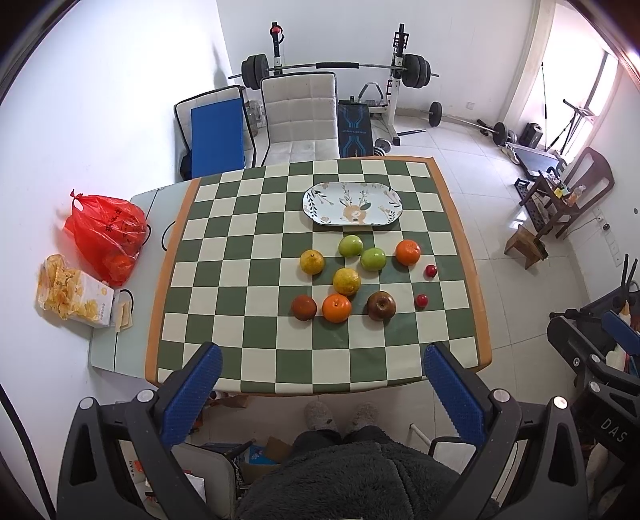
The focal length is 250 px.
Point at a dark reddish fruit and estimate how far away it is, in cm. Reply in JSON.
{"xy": [303, 306], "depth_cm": 51.0}
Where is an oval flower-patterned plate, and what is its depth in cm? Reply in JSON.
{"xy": [327, 203], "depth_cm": 66.8}
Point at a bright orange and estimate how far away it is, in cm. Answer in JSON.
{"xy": [336, 306], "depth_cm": 50.2}
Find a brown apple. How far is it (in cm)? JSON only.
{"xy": [381, 304], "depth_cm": 49.5}
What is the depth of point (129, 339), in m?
0.513
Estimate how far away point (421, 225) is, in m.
0.638
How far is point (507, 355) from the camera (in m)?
1.102
